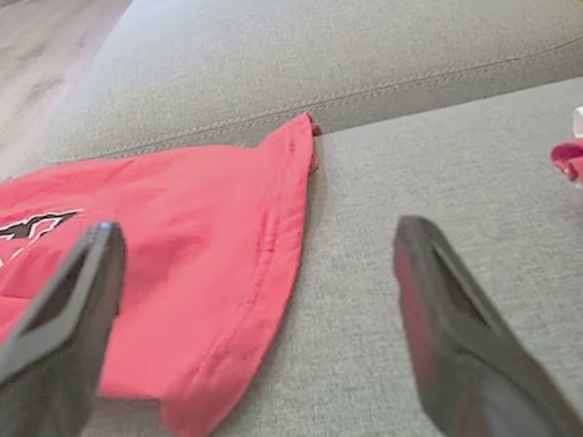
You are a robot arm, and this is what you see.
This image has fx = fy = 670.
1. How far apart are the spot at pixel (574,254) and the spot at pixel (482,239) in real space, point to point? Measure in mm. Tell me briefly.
About 36 mm apart.
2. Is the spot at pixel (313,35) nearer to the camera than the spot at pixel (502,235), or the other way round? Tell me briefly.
The spot at pixel (502,235) sits closer.
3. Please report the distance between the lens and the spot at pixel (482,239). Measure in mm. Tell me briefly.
Close to 282 mm.
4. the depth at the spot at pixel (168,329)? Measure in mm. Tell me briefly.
Looks like 257 mm.
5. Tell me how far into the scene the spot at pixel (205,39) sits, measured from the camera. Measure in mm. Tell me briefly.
The depth is 689 mm.
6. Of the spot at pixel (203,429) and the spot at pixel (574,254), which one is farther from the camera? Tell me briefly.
The spot at pixel (574,254) is the farther one.
